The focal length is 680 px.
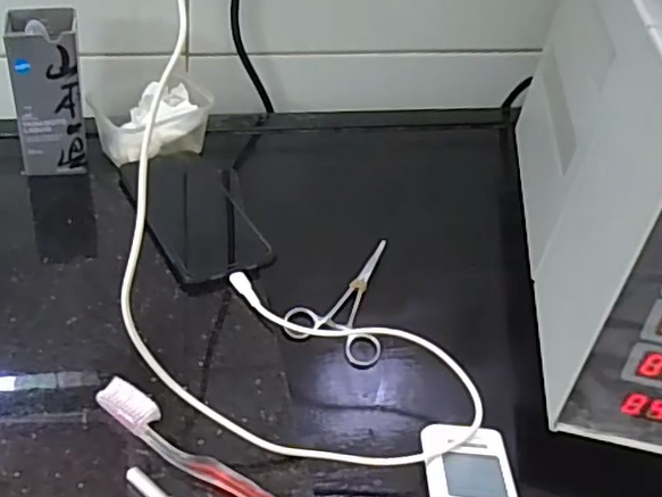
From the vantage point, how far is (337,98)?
31.00 inches

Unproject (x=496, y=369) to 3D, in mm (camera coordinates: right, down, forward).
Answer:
(120, 89, 533)

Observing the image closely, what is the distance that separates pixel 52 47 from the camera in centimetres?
51.8

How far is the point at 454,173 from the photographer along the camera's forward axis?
695 millimetres

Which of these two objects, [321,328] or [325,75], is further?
[325,75]

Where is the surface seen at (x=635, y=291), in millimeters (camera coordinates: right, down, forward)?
(153, 22, 378)

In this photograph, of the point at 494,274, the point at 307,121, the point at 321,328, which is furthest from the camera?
the point at 307,121

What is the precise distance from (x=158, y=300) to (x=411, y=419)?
0.186 metres

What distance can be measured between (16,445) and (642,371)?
13.73 inches

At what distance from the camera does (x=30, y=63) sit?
0.516 m

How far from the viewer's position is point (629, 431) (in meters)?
0.423

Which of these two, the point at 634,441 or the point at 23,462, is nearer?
the point at 23,462

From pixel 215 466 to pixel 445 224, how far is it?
0.345 meters

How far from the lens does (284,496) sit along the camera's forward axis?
369 millimetres

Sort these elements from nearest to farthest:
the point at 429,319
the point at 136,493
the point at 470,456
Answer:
the point at 136,493, the point at 470,456, the point at 429,319

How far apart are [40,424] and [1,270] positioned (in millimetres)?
143

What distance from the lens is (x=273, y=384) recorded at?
0.429 m

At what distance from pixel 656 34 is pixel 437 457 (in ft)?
0.853

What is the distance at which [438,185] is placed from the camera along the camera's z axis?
26.41 inches

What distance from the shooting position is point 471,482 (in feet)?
1.306

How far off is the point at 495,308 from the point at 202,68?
0.366m

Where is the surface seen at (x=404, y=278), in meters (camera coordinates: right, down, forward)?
(0.056, 0.024, 0.564)

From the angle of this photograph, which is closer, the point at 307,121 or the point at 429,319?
the point at 429,319
